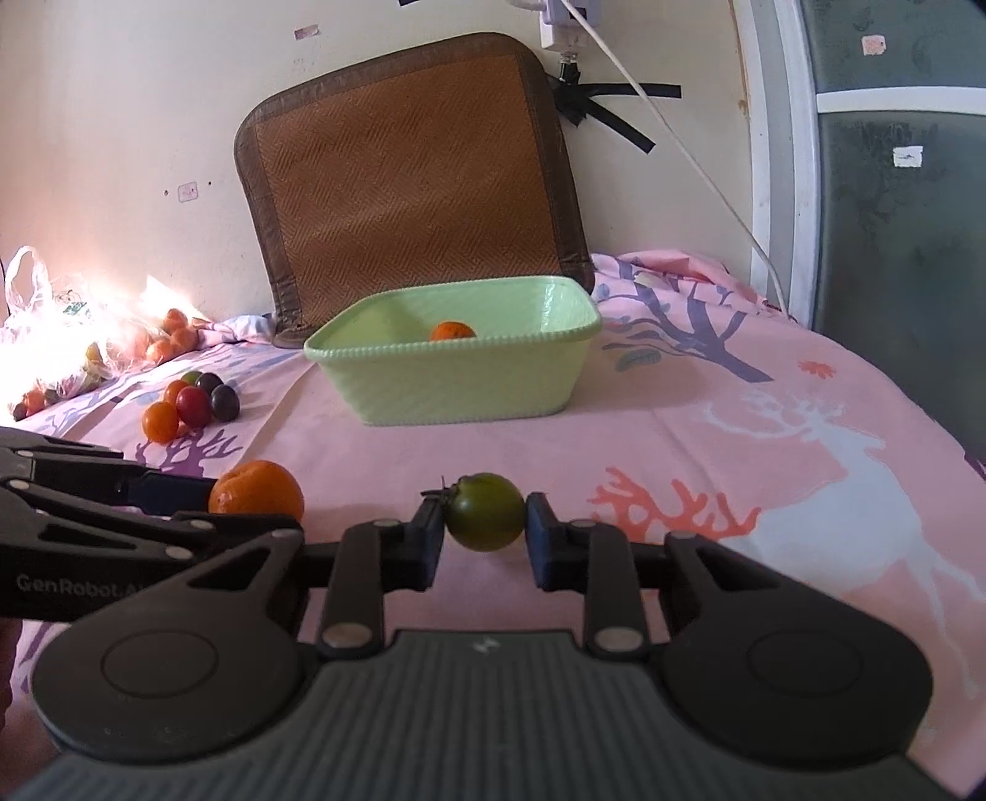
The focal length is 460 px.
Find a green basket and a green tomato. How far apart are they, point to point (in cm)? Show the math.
Green basket: pixel (511, 321), depth: about 37.9 cm
Green tomato: pixel (484, 507), depth: about 13.3 cm
Offset across the image: about 9.8 cm
Depth offset = 37.9 - 13.3 = 24.6 cm
Distance = sqrt(offset across the image^2 + depth offset^2) = sqrt(9.8^2 + 24.6^2) = 26.5 cm
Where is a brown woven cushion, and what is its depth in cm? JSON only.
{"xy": [423, 165], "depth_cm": 47.4}
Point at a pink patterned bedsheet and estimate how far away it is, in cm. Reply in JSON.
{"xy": [710, 415], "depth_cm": 24.1}
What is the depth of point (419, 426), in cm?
26.4
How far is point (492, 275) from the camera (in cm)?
52.9
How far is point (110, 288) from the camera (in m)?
0.53
